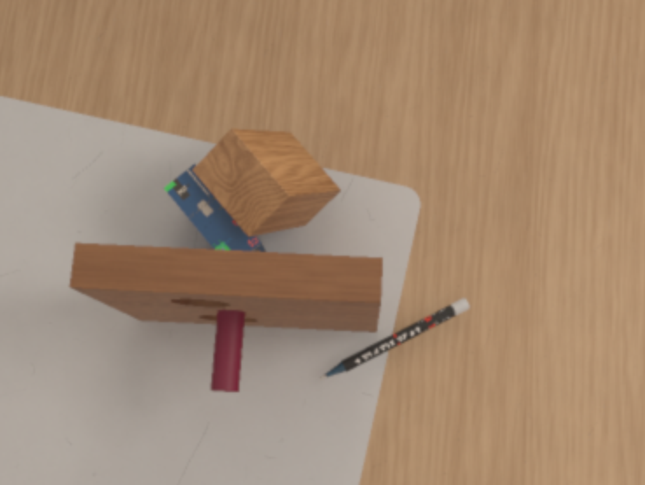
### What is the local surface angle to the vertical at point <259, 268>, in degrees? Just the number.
90

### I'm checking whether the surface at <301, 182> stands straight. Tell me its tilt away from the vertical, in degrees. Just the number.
25

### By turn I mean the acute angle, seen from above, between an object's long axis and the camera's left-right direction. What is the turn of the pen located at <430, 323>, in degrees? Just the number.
26

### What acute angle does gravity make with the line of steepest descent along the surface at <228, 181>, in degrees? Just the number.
65

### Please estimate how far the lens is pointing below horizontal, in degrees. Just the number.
79

